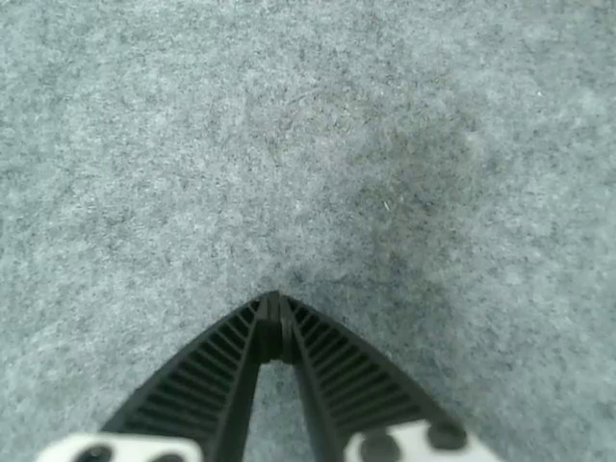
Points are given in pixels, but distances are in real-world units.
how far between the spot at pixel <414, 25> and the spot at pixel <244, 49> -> 7.3 centimetres
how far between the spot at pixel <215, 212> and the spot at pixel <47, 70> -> 9.1 centimetres
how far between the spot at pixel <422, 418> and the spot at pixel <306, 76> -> 14.0 centimetres
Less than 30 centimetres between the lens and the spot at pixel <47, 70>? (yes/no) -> Yes
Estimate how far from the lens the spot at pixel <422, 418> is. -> 7.7 centimetres
